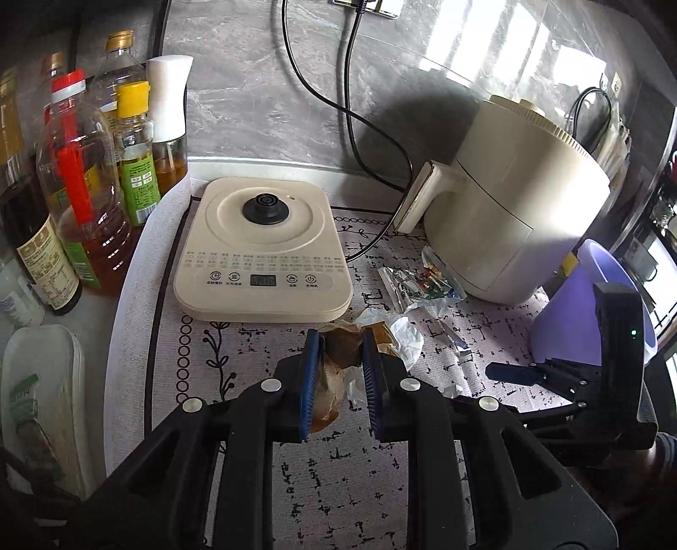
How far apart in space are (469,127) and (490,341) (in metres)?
0.343

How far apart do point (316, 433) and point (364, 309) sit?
0.139m

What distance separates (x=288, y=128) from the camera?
31.8 centimetres

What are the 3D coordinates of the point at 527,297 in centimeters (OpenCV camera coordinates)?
(29.9, 4.1, 32.9)

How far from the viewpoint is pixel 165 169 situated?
24.2 cm

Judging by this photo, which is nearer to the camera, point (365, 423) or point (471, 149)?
point (365, 423)

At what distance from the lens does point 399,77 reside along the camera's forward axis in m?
0.282

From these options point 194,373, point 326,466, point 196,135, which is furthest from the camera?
point 196,135

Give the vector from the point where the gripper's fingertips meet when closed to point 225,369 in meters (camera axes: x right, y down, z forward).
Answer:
(-0.092, 0.047, 0.060)

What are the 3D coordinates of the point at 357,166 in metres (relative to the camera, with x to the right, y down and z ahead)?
(0.030, -0.164, 0.382)

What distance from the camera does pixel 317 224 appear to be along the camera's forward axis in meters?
0.305

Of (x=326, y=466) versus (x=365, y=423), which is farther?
(x=365, y=423)

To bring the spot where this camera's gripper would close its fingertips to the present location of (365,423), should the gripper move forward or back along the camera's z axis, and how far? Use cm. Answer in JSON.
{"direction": "forward", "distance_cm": 5.8}

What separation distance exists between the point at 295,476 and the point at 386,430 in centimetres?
14.0

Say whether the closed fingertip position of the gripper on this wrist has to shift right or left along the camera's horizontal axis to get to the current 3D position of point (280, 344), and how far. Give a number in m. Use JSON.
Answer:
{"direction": "left", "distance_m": 0.051}

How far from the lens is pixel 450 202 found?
1.057 feet

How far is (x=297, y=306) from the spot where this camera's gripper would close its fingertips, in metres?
0.097

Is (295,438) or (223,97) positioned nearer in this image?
(295,438)

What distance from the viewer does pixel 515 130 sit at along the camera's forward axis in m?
0.206

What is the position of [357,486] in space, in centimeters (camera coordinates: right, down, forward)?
(1.5, 16.5, 14.8)

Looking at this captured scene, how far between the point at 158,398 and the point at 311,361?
0.159 m

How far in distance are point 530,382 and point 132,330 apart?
35.7cm

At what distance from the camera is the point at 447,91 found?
11.91 inches

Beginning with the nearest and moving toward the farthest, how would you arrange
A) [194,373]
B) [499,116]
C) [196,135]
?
[194,373]
[499,116]
[196,135]

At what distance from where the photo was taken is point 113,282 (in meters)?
0.188

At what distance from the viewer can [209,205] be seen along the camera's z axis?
11.08 inches

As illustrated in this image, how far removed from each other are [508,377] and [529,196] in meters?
0.189
